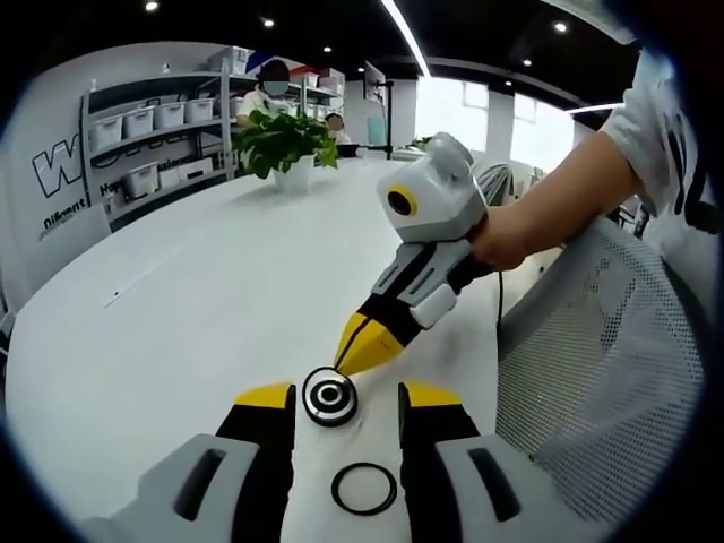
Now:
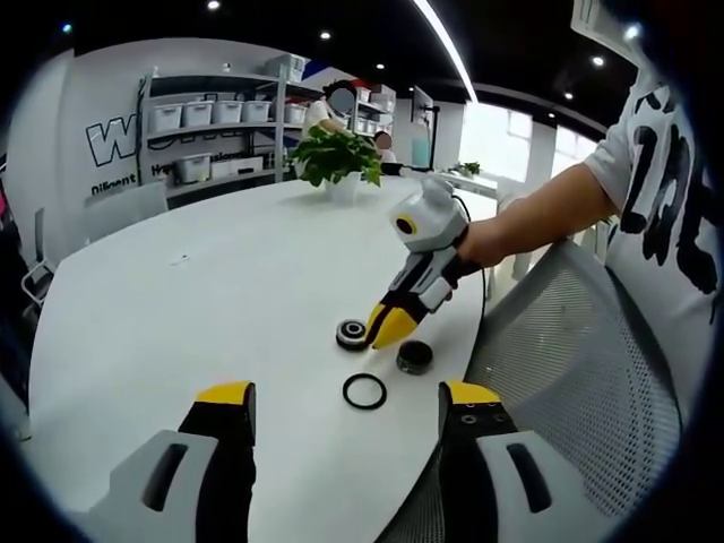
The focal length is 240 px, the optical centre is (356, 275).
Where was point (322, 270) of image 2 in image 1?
[276, 292]
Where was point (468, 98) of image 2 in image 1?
[421, 74]
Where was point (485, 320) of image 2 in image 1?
[500, 329]
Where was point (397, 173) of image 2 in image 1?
[354, 154]
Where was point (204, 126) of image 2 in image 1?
[147, 134]
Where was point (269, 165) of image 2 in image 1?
[219, 165]
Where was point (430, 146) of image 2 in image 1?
[386, 123]
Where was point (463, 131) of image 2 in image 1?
[417, 106]
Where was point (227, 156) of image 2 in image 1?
[175, 162]
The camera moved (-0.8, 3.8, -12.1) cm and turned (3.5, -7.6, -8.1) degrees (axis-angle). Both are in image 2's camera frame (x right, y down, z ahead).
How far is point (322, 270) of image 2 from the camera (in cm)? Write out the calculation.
In image 1: (276, 292)
Lens distortion: small
Corrected for the turn = (276, 292) rotated by (-3.5, 7.6, 8.1) degrees = (307, 297)
Shift in y = 297 - 270 = 27 px
Pixels from centre = 297 - 275 = 22 px
Depth = (focal length * move down - pixels from centre * move ahead) / shift = (240 * 3.8 - 22 * (-12.1)) / 27 = (912 - (-266.2)) / 27 = 1178.2 / 27 = 43.6 cm
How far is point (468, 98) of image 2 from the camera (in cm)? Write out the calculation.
In image 1: (421, 74)
Lens distortion: too large to triangulate
Depth by eye: about 388.2 cm
